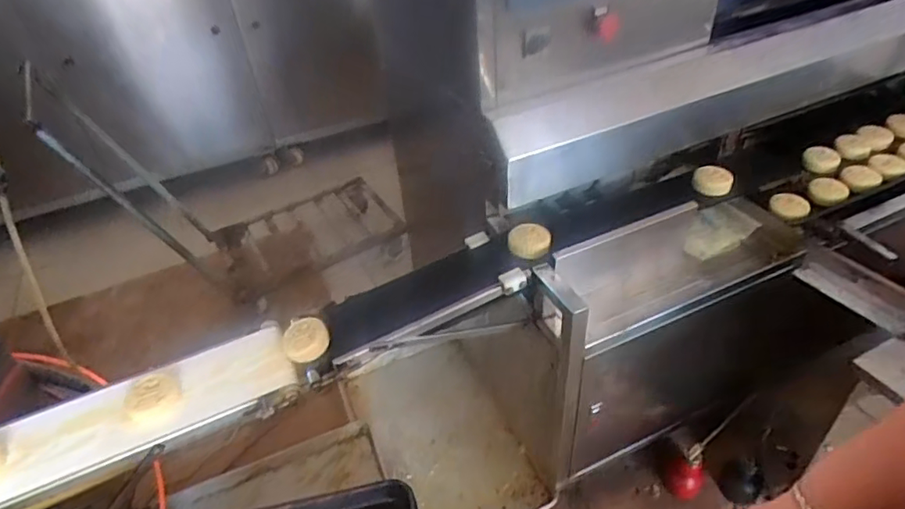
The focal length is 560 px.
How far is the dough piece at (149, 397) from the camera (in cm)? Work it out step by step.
Endpoints: (125, 398), (181, 398)
True span ≈ 8.3 cm
Span in pixels = 181 - 125 = 56 px
Depth = focal length * true span / span in pixels = 560 * 8.3 / 56 = 83.0 cm
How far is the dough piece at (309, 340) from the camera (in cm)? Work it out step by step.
Endpoints: (282, 339), (330, 339)
True span ≈ 7.8 cm
Span in pixels = 330 - 282 = 48 px
Depth = focal length * true span / span in pixels = 560 * 7.8 / 48 = 91.0 cm
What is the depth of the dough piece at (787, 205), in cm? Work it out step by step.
Endpoints: (768, 204), (811, 209)
True span ≈ 8.6 cm
Span in pixels = sqrt((811 - 768)^2 + (209 - 204)^2) = 43 px
Depth = focal length * true span / span in pixels = 560 * 8.6 / 43 = 112.0 cm
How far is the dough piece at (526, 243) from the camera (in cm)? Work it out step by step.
Endpoints: (507, 241), (551, 241)
True span ≈ 7.8 cm
Span in pixels = 551 - 507 = 44 px
Depth = focal length * true span / span in pixels = 560 * 7.8 / 44 = 99.3 cm
